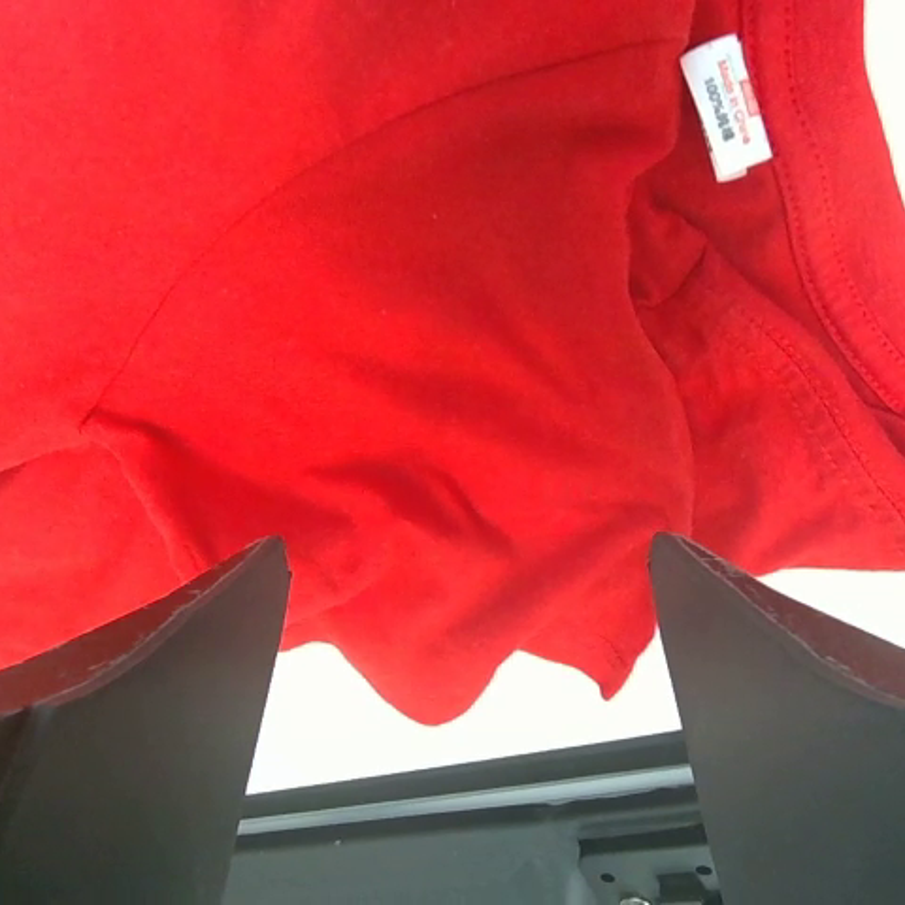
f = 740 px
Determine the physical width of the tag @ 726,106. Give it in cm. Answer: Looks like 1.1cm.
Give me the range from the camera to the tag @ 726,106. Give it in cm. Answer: I'd estimate 14.7cm.
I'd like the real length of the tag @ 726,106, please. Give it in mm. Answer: My estimate is 27mm.
